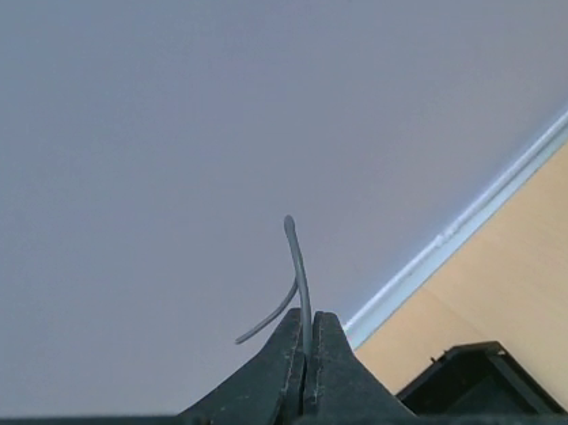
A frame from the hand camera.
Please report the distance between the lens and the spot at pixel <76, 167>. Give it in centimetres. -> 40.1 cm
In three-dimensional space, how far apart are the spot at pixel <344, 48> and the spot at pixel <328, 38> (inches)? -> 0.8 in
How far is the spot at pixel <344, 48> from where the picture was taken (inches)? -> 18.4 in
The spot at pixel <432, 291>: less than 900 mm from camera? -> yep
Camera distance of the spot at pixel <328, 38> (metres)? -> 0.455 m
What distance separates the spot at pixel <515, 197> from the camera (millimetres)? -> 633 mm
